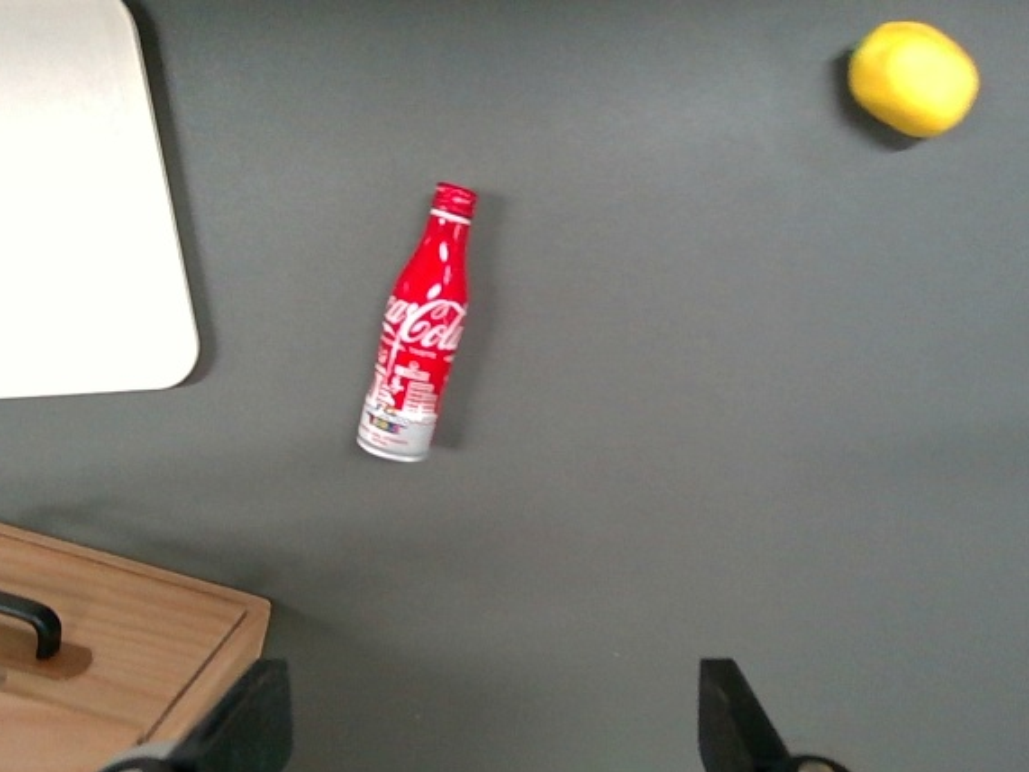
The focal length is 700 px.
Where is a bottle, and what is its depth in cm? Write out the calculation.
Position in the image: (424, 320)
Endpoints: (389, 458), (457, 185)
Span in the image = √((457 - 389)² + (458 - 185)²) = 281 px
Physical span ≈ 18.5 cm
Distance = focal length × physical span / span in the image = 700 × 18.5 / 281 = 46.1 cm
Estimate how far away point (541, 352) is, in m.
0.51
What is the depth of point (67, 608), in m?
0.47
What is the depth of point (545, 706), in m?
0.59
